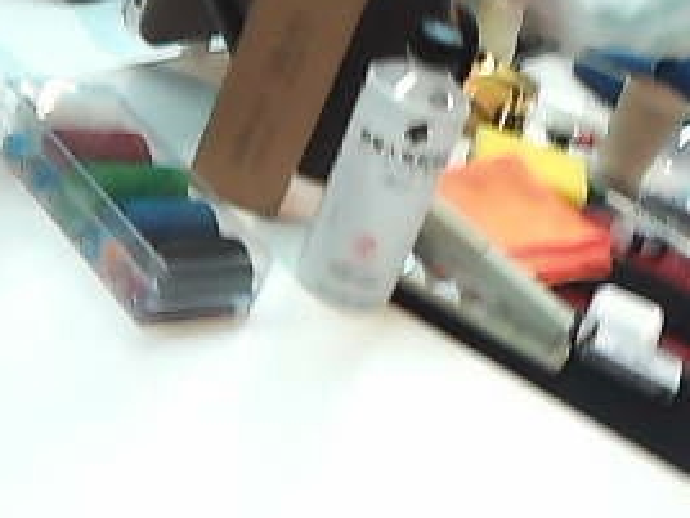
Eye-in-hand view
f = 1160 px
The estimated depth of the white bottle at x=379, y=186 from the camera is 70 centimetres.
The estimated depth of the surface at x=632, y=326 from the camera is 82 centimetres.
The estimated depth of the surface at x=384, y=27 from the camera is 84 centimetres.
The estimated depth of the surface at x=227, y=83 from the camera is 78 centimetres.
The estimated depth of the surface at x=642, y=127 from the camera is 112 centimetres.
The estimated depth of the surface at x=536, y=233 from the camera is 88 centimetres.
